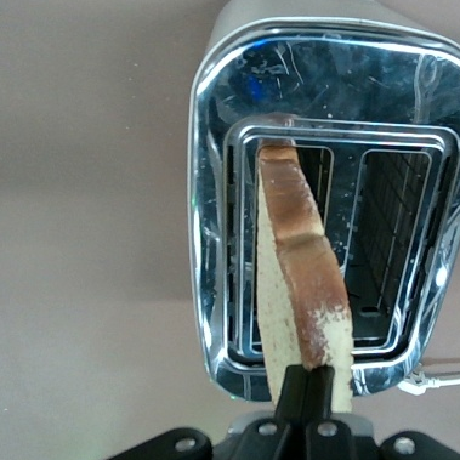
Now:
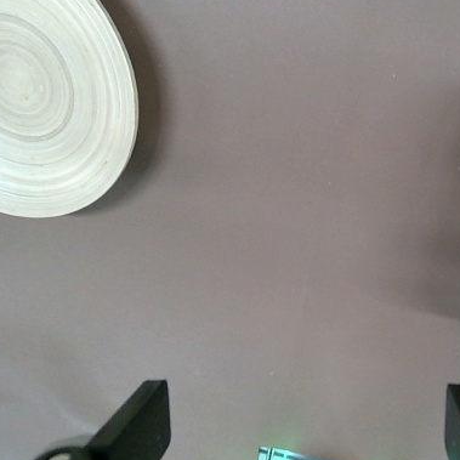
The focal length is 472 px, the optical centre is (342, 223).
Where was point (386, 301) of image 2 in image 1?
[108, 299]
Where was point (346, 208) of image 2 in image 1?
[1, 202]
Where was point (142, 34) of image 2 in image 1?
out of view
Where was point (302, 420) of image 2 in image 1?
[73, 441]
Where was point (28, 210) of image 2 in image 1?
out of view
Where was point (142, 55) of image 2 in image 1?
out of view
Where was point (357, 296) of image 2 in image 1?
[70, 301]
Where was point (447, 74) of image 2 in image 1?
[56, 3]
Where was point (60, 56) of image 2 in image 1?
out of view
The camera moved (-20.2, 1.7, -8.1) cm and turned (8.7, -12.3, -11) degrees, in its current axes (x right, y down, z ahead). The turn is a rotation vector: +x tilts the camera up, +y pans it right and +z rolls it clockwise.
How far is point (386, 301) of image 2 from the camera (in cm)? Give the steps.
Same point in image 1: (108, 299)
Lens distortion: small
With the camera's turn undone = (108, 299) rotated by (-8.7, 12.3, 11) degrees = (203, 330)
Shift in x = 203 - 386 = -183 px
Pixels from centre = 203 - 342 = -139 px
Depth = (focal length * move right - pixels from centre * move ahead) / shift = (472 * (-20.2) - (-139) * (-8.1)) / (-183) = (-9534.4 - 1125.9) / (-183) = -10660.3 / (-183) = 58.3 cm
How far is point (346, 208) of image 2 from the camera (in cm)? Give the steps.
Same point in image 1: (1, 202)
Lens distortion: too large to triangulate
Depth by eye: about 53.2 cm
